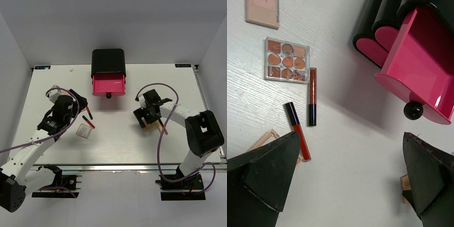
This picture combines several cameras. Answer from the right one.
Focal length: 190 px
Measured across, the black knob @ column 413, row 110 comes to 3.1 cm.
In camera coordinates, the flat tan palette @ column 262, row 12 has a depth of 28.2 cm.
